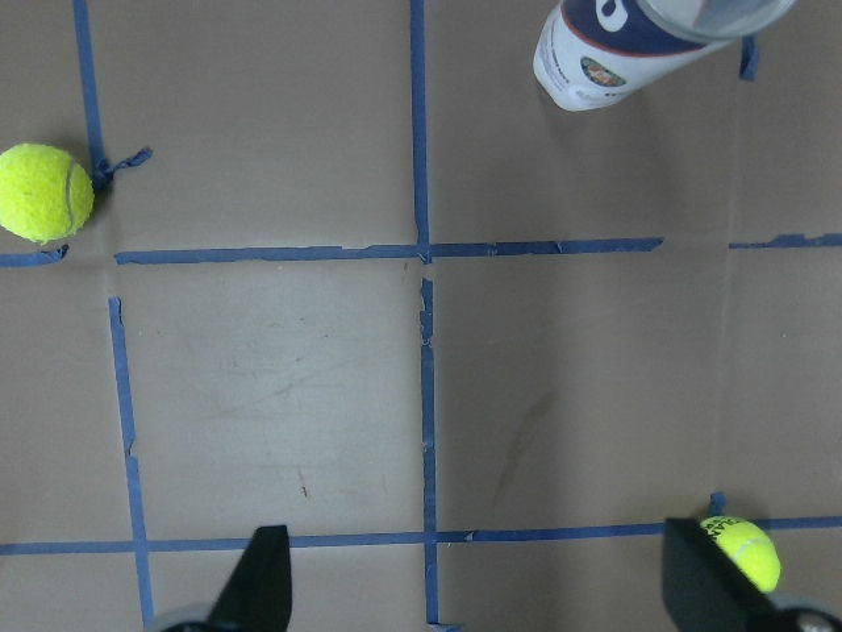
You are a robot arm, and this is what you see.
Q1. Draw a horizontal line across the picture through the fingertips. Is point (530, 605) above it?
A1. No.

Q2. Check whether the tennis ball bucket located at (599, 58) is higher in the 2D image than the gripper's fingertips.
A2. Yes.

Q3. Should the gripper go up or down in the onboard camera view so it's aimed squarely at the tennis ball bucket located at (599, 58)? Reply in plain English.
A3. Go up to aim at the tennis ball bucket located at (599, 58).

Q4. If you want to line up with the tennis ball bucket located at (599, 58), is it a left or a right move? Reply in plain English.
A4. Right!

